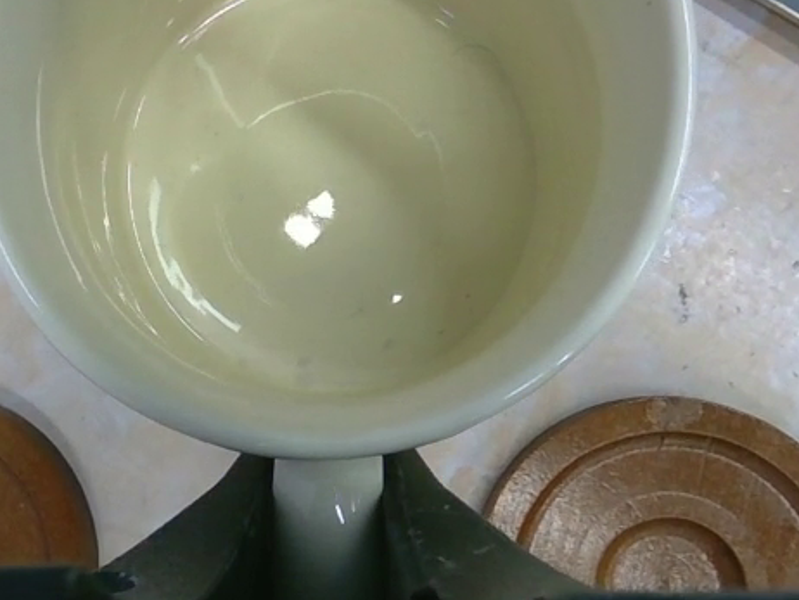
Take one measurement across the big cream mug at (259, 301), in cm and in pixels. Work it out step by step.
Actual span ≈ 7.2 cm
Endpoints: (23, 301), (620, 301)
Apparent span = 620 - 23 = 597 px
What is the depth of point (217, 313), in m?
0.119
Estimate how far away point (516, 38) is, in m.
0.110
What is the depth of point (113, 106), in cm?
11.4
